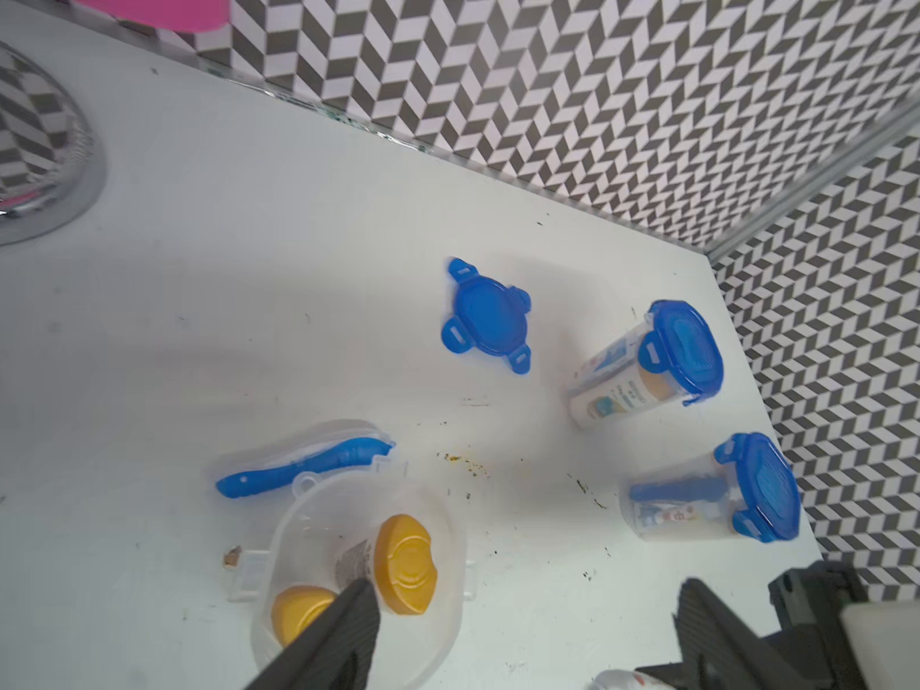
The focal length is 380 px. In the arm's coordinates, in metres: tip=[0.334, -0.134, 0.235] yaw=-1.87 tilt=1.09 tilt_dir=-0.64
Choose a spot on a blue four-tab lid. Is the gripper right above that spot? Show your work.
Blue four-tab lid: pixel (769, 521)
Where the gripper would land: (392, 595)
Gap right in the picture ≈ 0.286 m
Gap up in the picture ≈ 0.050 m
Picture right, in the arm's axes = (cos(yaw), sin(yaw)) = (cos(-1.87), sin(-1.87)) = (-0.295, -0.956)
Picture up, in the arm's axes = (-sin(yaw), cos(yaw)) = (0.956, -0.295)
Move = gap right · picture right + gap up · picture up = 0.286 · (-0.295, -0.956) + 0.050 · (0.956, -0.295) = (-0.037, -0.288) m
Goal = tip + move = (0.334, -0.134) + (-0.037, -0.288) = (0.297, -0.422) m
Distance to move = √((-0.037)² + (-0.288)²) = 0.290 m
Lined up (within 0.02 m)? 0.290 ≥ 0.02, so no
